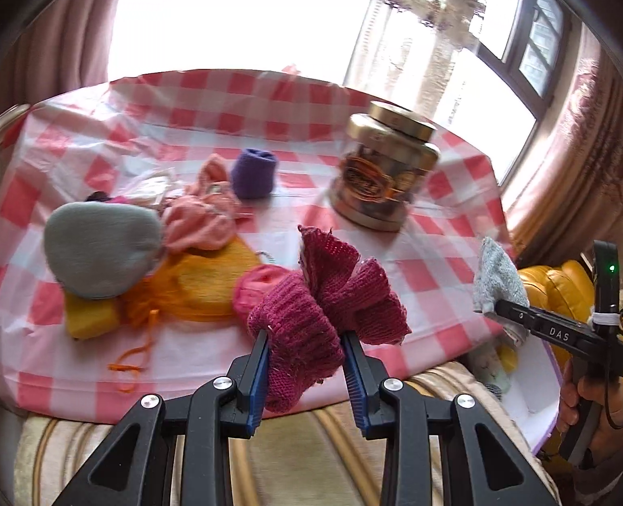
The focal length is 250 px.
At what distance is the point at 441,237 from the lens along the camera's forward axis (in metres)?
0.404

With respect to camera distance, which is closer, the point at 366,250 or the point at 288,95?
the point at 366,250

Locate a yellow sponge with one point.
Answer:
(89,321)

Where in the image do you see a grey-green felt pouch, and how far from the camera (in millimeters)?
(99,252), 139 millimeters

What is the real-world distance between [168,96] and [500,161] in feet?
5.486

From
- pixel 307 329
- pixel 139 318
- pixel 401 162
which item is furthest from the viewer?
pixel 401 162

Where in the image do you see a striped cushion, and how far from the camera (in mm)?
(303,458), 114 mm

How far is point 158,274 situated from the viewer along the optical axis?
0.623 ft

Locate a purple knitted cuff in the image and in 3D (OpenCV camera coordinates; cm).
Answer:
[254, 173], at (-7.4, -10.6, 31.2)

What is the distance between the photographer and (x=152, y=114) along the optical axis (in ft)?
1.289

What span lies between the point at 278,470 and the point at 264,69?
68.2 centimetres

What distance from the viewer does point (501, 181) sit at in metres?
1.236

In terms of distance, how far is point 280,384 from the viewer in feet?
0.308

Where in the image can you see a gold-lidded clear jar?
(385, 171)

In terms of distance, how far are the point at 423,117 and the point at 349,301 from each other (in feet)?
2.303

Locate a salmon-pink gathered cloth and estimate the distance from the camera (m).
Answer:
[202,220], 0.221 m

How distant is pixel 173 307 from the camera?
18.0 cm

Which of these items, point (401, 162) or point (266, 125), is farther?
point (266, 125)

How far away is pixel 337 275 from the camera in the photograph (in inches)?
4.08

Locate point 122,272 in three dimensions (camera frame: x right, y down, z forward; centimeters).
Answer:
(-14.8, 1.2, 15.3)

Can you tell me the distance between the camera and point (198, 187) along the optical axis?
0.251 metres

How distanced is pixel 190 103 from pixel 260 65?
20.3cm

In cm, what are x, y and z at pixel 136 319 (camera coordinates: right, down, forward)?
(-14.6, 5.2, 16.4)
